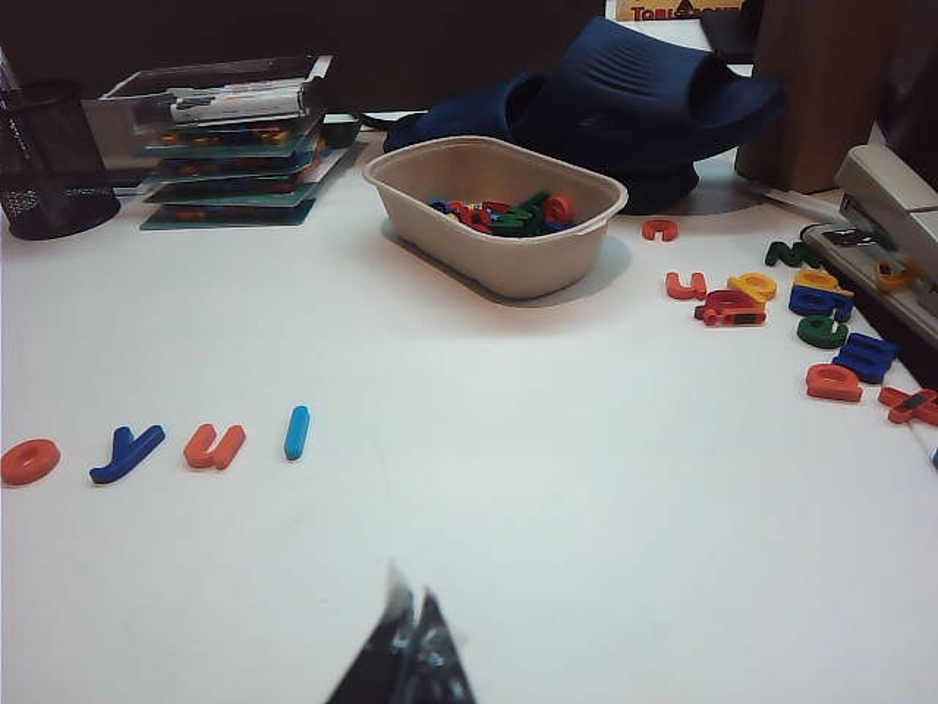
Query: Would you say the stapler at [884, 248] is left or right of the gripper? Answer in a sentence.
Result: The stapler at [884, 248] is positioned to the gripper's right.
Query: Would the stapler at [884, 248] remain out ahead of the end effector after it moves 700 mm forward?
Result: No.
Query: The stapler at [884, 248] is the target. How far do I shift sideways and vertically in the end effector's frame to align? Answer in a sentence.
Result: Aligning the claw with the stapler at [884, 248] in gripper coordinates takes 238 mm to the right and 71 mm down.
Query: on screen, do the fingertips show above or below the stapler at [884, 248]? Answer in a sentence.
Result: In the photo, the fingertips are below the stapler at [884, 248].
